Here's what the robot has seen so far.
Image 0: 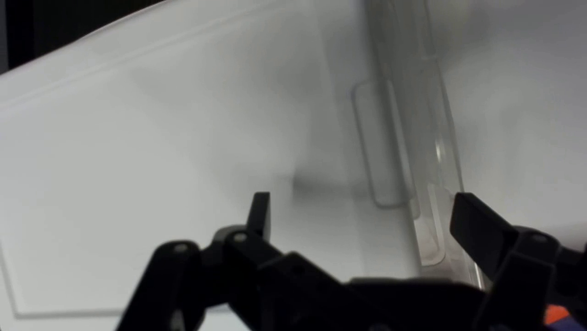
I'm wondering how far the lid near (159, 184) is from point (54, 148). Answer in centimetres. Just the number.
8.4

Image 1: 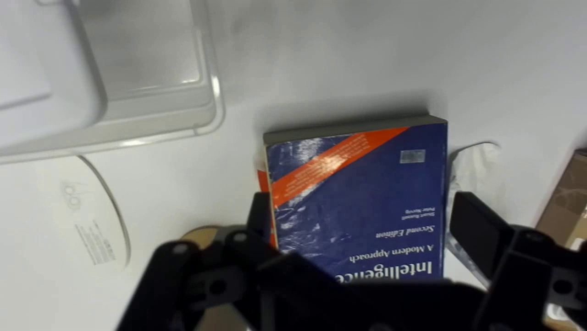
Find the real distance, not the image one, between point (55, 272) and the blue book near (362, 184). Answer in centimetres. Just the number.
36.5

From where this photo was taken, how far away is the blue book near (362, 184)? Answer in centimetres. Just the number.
34.1

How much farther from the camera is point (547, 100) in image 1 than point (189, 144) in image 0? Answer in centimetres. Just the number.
19.2

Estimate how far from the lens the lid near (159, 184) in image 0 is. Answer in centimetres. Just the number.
19.5

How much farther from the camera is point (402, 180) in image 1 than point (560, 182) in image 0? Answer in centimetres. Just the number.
9.7

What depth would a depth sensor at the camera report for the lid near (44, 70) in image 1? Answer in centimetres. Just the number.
20.6

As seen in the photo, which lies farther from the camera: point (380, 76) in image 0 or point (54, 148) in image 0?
point (54, 148) in image 0

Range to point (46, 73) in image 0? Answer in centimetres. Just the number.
21.1

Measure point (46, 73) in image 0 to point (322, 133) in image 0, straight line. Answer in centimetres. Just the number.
18.1

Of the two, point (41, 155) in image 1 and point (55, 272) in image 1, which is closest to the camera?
point (41, 155) in image 1

